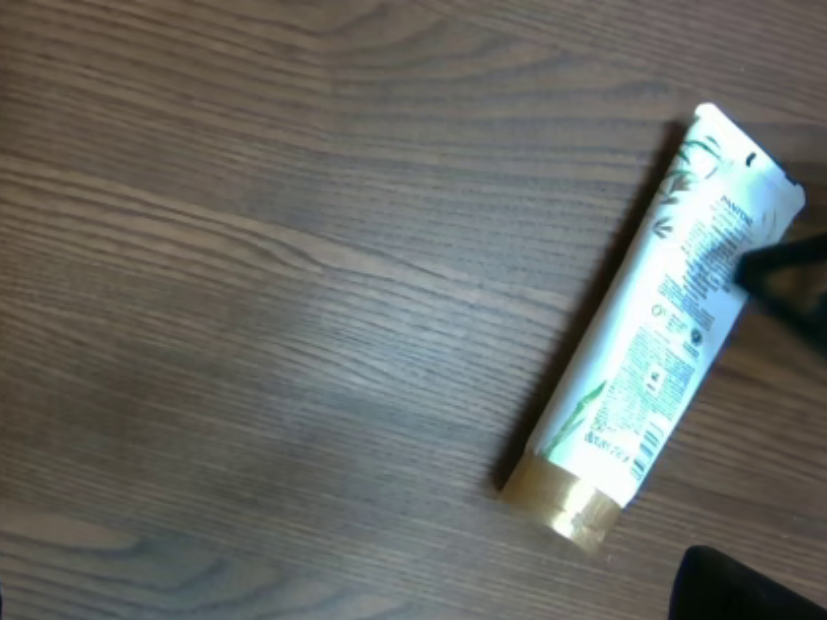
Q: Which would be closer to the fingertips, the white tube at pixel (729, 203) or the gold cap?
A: The gold cap.
